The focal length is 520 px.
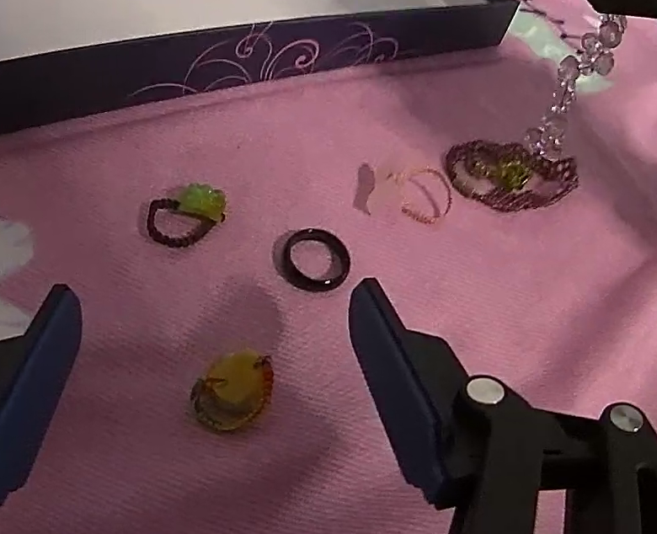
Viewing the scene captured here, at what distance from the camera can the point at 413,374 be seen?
92 mm

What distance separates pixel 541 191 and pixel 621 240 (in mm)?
49

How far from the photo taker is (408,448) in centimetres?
8.9

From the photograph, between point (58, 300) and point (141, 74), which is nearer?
point (58, 300)

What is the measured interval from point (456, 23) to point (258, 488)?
0.754 feet

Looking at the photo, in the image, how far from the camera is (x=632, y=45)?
36.4 cm

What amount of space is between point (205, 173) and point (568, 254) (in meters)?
0.150

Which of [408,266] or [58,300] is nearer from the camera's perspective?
[58,300]

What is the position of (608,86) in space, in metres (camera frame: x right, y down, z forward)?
(0.197, -0.108, 0.301)

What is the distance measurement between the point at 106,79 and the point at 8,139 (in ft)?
0.139

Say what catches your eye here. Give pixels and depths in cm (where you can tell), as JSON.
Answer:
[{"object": "yellow-green stone ornament", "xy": [232, 391], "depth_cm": 12.6}, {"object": "thin pink-gold ring", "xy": [417, 194]}, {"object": "black ring", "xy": [316, 260]}, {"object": "green-topped dark ring", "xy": [187, 216]}, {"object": "shallow purple box", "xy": [210, 62], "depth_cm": 17.9}, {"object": "clear crystal bead bracelet", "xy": [568, 69]}]

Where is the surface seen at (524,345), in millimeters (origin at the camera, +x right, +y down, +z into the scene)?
(69, 29, 171)

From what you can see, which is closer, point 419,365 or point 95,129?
point 419,365

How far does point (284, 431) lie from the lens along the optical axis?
13.3 cm

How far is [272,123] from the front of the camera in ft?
0.634

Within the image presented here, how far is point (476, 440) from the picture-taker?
8.0cm

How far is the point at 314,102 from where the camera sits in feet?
0.680

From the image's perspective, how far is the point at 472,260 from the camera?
0.185m
